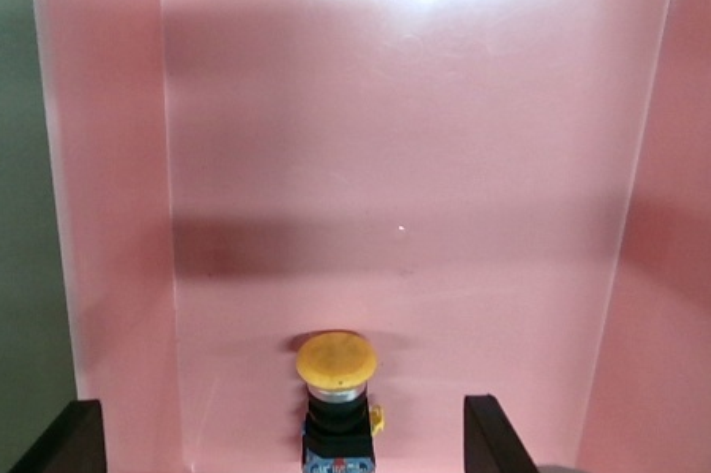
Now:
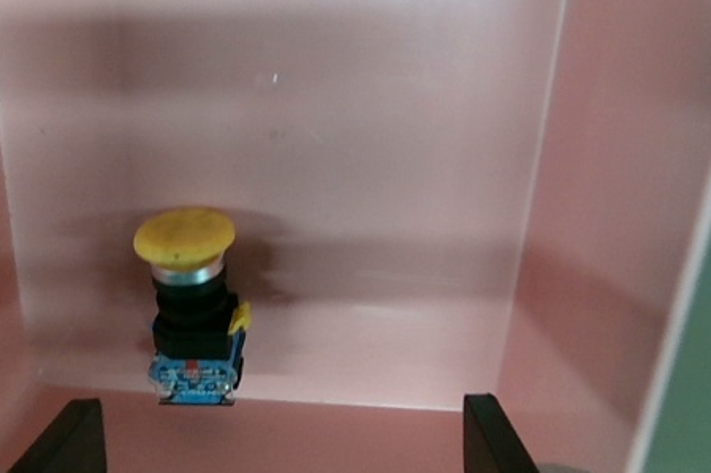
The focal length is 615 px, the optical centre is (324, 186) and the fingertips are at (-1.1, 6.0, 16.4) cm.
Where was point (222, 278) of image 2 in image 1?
[365, 394]
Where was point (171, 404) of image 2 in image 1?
out of view
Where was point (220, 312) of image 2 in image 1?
[364, 419]
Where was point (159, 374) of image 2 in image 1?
[311, 470]
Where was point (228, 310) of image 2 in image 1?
[367, 415]
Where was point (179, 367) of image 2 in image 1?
[329, 464]
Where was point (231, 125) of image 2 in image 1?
[369, 268]
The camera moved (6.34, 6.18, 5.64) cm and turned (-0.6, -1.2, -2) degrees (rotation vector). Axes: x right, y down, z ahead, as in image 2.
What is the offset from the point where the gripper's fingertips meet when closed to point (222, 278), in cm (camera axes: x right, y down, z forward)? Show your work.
Match in image 1: (365, 394)
Lens distortion: small
Corrected for the turn = (365, 394) rotated by (0.6, 1.2, 2) degrees = (371, 389)
Parallax in x = 371 − 222 = 149 px
Pixels from centre = 371 − 324 = 47 px
Depth = (focal length × move right − pixels from centre × move ahead) / parallax = (615 × 6.34 − 47 × 5.64) / 149 = (3899.1 − 265.08) / 149 = 3634.02 / 149 = 24.4 cm
Right of the camera = (x − centre x) × depth / focal length = (222 − 324) × 24.4 / 615 = -4.0 cm
Down from the camera = (y − centre y) × depth / focal length = (278 − 186) × 24.4 / 615 = 3.7 cm
Offset = (right, down, depth) − fingertips = (-4.0, 3.7, 24.4) − (-1.1, 6.0, 16.4) = (-2.9, -2.3, 8.0) cm
If I closed now, would that point be between the fingertips? no
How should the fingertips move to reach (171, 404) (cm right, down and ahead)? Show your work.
Match in image 1: out of view, so can't triangulate
Depth by eye ≈ 25.7 cm
Right of the camera = (x − centre x) × depth / focal length = (171 − 324) × 25.7 / 615 = -6.4 cm
Down from the camera = (y − centre y) × depth / focal length = (404 − 186) × 25.7 / 615 = 9.1 cm
Offset = (right, down, depth) − fingertips = (-6.4, 9.1, 25.7) − (-1.1, 6.0, 16.4) = (-5.3, 3.1, 9.3) cm
If I closed now, would that point be between the fingertips? no
